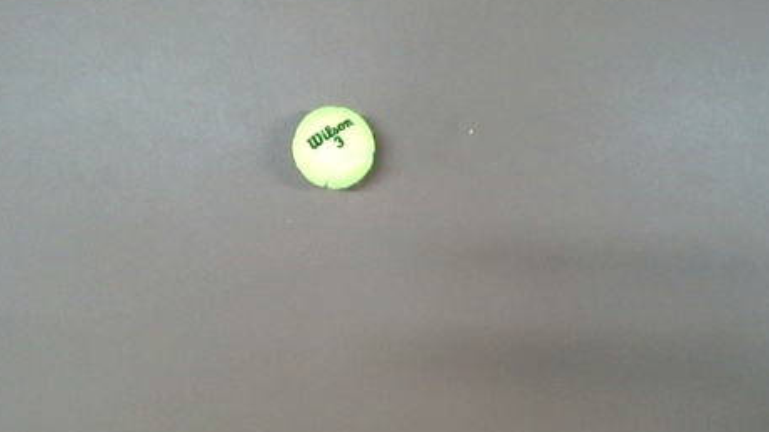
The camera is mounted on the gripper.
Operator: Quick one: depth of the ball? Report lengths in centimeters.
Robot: 52.2 centimeters
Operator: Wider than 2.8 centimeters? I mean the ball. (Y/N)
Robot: Y
